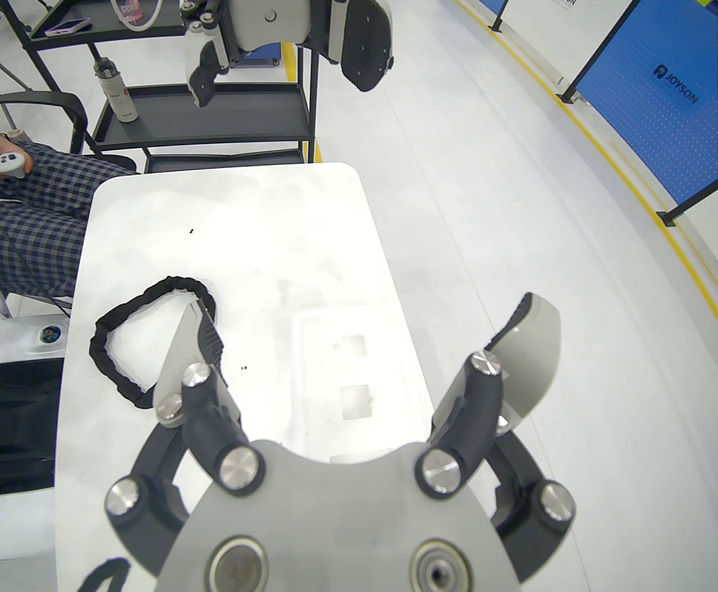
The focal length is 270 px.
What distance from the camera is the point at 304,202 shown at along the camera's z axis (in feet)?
2.00

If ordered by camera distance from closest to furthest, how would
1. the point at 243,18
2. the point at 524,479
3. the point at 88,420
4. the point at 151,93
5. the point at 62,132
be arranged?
the point at 524,479, the point at 243,18, the point at 88,420, the point at 151,93, the point at 62,132

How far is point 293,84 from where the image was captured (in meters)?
1.14

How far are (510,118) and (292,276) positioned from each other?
93.23 inches

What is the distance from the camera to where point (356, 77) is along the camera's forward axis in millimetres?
195

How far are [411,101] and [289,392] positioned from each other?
2.15m

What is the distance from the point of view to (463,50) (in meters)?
2.41

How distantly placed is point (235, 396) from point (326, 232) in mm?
359

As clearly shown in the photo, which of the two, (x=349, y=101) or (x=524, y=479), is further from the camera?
(x=349, y=101)

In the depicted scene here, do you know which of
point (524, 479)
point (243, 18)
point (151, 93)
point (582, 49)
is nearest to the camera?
point (524, 479)

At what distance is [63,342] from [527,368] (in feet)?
3.16

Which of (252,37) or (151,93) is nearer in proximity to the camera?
(252,37)

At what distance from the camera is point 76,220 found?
59.2 cm

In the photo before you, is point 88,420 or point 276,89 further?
point 276,89

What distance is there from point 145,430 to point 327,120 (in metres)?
1.79

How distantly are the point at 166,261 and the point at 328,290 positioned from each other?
31.6 cm

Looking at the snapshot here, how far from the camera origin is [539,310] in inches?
3.50

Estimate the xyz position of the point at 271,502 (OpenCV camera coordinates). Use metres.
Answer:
(-0.016, 0.046, 0.053)

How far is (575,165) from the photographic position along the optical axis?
73.34 inches

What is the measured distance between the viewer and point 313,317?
48.3 centimetres

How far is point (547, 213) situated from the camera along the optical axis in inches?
62.48

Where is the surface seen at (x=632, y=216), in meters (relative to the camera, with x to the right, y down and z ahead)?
(1.997, -0.461, 1.715)

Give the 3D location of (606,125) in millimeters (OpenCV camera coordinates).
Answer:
(2264, -1379, 2125)
